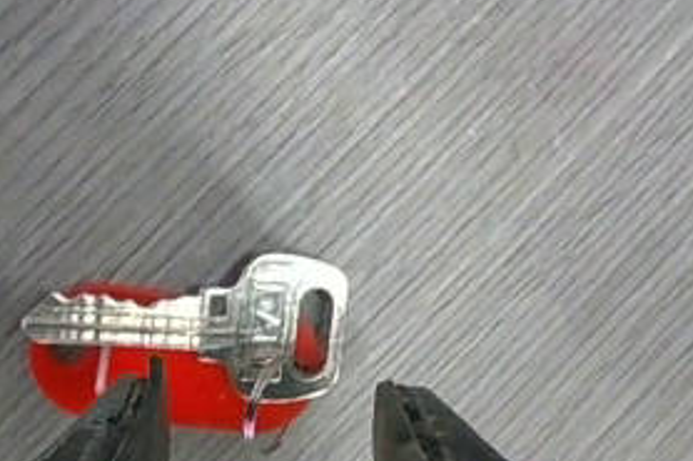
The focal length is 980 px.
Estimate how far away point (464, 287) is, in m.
0.177
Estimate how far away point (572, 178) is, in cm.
17.9
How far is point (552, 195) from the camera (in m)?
0.179
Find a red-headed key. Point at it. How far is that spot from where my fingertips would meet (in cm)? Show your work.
Where the fingertips would meet: pixel (276, 404), depth ≈ 14.9 cm
Red-headed key: pixel (250, 352), depth ≈ 16.5 cm
Forward = object depth - fingertip depth = 16.5 - 14.9 = 1.6 cm
Right of the fingertips ≈ -0.5 cm
Down from the fingertips ≈ -0.7 cm
Straight-line distance = √(forward² + right² + down²) = √(1.6² + (-0.5)² + (-0.7)²) = 1.8 cm
